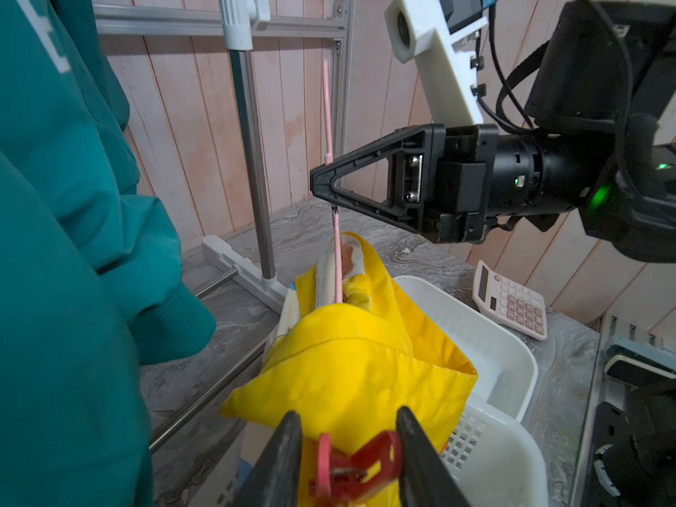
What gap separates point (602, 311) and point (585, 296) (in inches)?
1.55

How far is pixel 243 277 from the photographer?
515mm

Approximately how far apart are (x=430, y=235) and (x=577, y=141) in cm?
12.4

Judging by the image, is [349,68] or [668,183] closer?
[668,183]

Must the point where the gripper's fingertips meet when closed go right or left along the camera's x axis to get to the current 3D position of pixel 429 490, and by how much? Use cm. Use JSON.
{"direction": "right", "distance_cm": 1.6}

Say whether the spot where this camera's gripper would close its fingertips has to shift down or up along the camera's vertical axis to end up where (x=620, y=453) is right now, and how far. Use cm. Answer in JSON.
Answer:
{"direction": "down", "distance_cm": 16.7}

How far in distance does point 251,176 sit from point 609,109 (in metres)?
0.343

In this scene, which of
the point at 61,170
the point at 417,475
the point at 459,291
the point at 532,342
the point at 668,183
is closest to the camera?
the point at 417,475

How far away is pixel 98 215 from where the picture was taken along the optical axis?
113 millimetres

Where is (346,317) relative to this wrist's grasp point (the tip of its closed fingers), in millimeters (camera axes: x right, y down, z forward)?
(1, -19, 64)

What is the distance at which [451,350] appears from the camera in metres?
0.252

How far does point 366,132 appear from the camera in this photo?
0.767 m

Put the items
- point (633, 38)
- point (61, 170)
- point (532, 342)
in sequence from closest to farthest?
point (61, 170) → point (633, 38) → point (532, 342)

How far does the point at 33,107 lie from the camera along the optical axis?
0.333ft

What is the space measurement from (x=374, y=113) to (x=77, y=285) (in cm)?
75.1

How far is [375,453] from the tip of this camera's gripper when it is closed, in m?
0.019

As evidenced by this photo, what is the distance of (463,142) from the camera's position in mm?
162

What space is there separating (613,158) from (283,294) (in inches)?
16.32

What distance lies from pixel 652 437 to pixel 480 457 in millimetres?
167

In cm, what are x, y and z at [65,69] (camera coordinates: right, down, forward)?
(-10.2, -6.5, 11.2)

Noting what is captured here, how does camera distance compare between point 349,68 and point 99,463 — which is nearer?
point 99,463

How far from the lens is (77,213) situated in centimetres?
11.1

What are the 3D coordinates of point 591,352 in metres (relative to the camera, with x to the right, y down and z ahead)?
(0.446, 0.164, 0.478)

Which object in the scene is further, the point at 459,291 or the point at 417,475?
the point at 459,291

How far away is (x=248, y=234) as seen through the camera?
0.660 meters

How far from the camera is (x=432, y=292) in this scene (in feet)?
1.621

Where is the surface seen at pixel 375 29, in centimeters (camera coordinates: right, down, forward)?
(8.5, -47.1, 64.5)
